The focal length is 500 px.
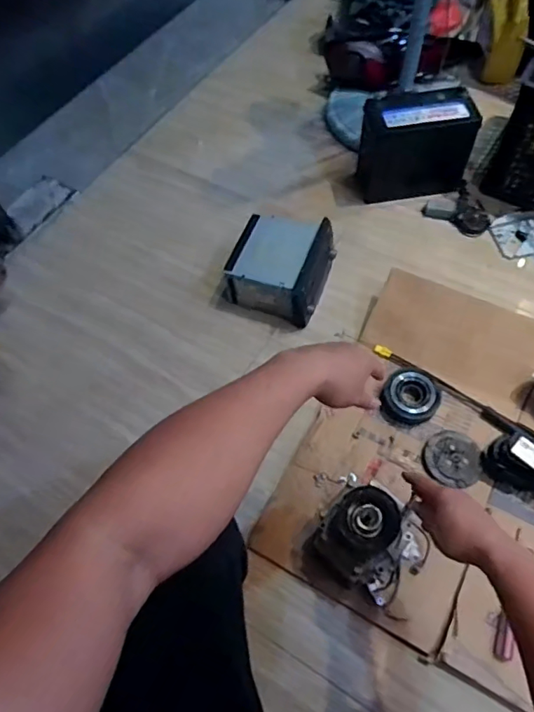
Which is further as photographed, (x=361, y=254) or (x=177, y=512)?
(x=361, y=254)

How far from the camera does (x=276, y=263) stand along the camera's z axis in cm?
103.4

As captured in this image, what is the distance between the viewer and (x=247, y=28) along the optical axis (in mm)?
1745

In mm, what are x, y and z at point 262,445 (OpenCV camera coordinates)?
(-4, 74, 419)

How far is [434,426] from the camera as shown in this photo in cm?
94.7

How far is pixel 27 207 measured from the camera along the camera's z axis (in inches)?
50.17

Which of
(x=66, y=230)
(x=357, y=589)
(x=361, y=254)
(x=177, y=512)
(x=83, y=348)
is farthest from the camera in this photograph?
(x=66, y=230)

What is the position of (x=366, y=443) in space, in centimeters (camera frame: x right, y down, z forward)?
(18.5, 16.3, 93.3)

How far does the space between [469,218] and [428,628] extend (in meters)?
0.88

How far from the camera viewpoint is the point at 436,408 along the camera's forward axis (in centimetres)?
94.3

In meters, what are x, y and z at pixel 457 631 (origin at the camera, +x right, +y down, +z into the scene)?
(0.290, 0.419, 0.767)

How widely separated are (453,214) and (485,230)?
85 mm

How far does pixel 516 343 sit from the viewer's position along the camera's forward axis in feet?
3.24

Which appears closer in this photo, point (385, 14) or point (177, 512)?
point (177, 512)

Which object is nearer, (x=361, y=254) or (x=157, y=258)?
(x=361, y=254)

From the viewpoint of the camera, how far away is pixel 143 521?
33.8 cm

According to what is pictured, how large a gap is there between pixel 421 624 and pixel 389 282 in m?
0.62

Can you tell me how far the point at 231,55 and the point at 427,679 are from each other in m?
1.80

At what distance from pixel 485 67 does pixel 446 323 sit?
0.92 meters

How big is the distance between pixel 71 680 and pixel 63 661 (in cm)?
1.1

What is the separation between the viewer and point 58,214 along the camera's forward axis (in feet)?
4.24

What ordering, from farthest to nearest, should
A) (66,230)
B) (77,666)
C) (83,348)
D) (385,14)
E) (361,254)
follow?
(385,14) > (66,230) > (361,254) > (83,348) > (77,666)

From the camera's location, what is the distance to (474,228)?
1.19 metres
